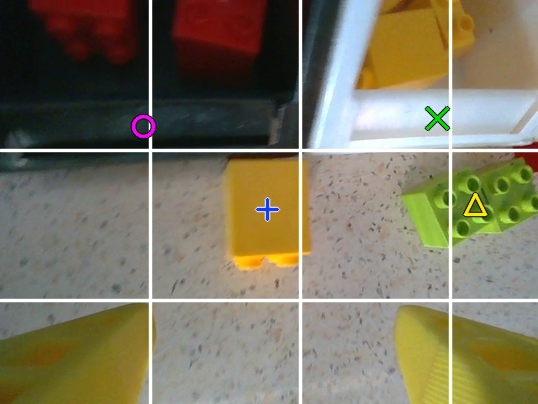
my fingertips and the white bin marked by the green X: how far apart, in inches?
roughly 4.3 inches
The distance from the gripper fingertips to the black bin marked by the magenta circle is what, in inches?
roughly 3.1 inches
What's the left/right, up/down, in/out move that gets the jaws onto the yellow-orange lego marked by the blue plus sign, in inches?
left 0.1 inches, up 0.5 inches and forward 1.8 inches
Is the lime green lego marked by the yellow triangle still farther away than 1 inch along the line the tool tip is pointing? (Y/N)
Y
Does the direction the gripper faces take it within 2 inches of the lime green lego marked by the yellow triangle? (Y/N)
N
